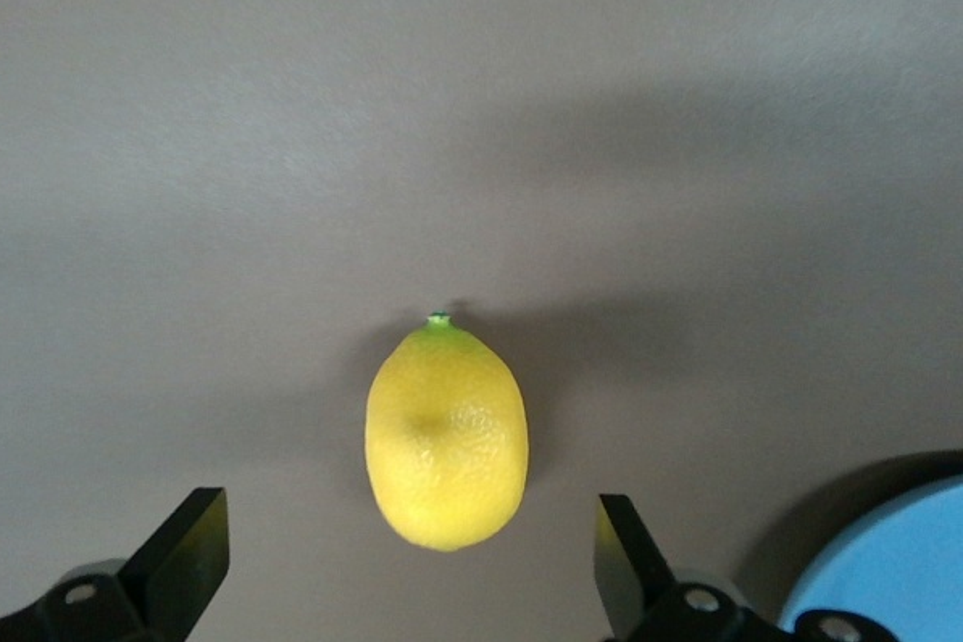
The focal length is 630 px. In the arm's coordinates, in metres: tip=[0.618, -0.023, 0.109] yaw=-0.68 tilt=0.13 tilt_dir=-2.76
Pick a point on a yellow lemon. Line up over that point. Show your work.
Yellow lemon: at (444, 429)
Spot straight below the gripper: (431, 437)
Gap right in the picture ≈ 0.005 m
Gap up in the picture ≈ 0.002 m
Picture right, in the arm's axes = (cos(yaw), sin(yaw)) = (cos(-0.68), sin(-0.68)) = (0.778, -0.629)
Picture up, in the arm's axes = (-sin(yaw), cos(yaw)) = (0.629, 0.778)
Move = gap right · picture right + gap up · picture up = 0.005 · (0.778, -0.629) + 0.002 · (0.629, 0.778) = (0.005, -0.002) m
New position = tip + move = (0.618, -0.023) + (0.005, -0.002) = (0.623, -0.025) m
Distance to move = √(0.005² + (-0.002)²) = 0.005 m
Already lined up (within 0.02 m)? 0.005 < 0.02, so yes
